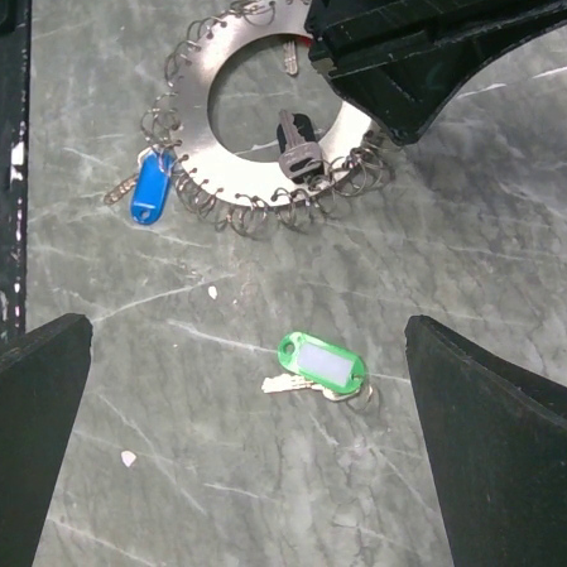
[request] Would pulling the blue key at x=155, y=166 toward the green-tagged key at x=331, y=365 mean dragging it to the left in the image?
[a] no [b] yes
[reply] a
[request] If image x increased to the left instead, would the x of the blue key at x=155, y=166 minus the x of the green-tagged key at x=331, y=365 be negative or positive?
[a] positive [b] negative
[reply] a
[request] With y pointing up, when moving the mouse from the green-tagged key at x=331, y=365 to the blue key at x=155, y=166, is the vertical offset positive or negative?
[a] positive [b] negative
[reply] a
